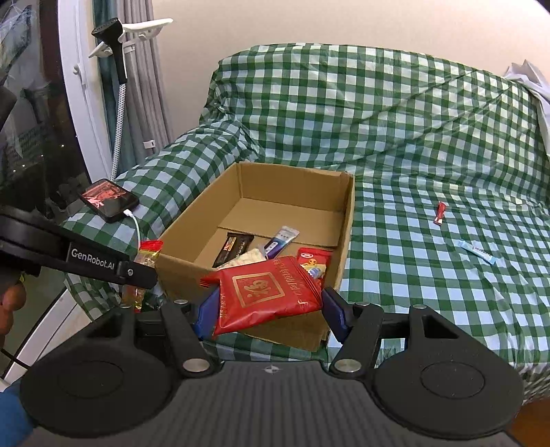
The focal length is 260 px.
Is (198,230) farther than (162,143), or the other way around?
(162,143)

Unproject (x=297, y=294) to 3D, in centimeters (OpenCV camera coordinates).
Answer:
(1.5, 3.7, 14.5)

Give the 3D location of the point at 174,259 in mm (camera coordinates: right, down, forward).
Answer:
(-138, 42, 345)

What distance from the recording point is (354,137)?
74.9 cm

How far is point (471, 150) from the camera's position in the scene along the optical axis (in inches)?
25.17

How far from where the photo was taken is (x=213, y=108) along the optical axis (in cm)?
92.1

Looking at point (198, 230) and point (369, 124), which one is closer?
point (198, 230)

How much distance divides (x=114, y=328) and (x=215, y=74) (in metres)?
0.95

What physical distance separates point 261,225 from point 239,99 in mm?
510

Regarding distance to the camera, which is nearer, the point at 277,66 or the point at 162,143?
the point at 277,66

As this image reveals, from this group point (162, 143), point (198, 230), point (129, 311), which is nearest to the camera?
point (129, 311)

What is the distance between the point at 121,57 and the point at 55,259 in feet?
3.00

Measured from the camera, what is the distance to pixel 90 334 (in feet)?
0.21

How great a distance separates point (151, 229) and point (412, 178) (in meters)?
0.75

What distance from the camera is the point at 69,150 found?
951mm

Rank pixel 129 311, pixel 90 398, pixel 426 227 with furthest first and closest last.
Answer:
pixel 426 227, pixel 129 311, pixel 90 398

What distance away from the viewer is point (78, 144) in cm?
90.0

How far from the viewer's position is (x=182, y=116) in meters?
1.10

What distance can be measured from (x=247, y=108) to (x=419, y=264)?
0.71 metres

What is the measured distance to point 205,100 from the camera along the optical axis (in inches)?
40.54

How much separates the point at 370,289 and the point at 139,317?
431mm

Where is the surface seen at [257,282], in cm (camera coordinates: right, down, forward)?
(-0.9, 3.1, 15.1)

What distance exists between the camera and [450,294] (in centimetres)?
40.0
